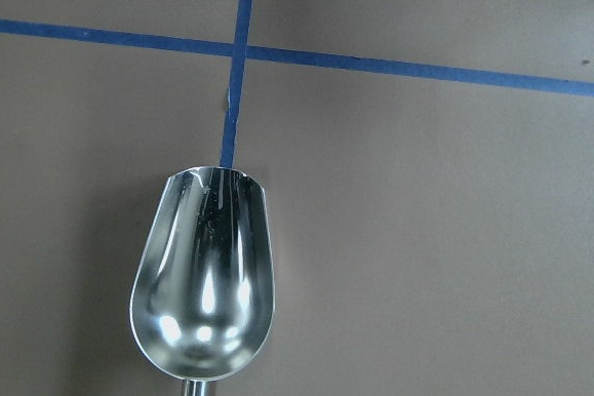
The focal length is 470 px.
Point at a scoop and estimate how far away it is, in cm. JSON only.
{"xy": [202, 297], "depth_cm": 33.3}
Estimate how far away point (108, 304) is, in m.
0.365
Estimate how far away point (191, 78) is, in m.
0.363
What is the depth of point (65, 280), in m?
0.365
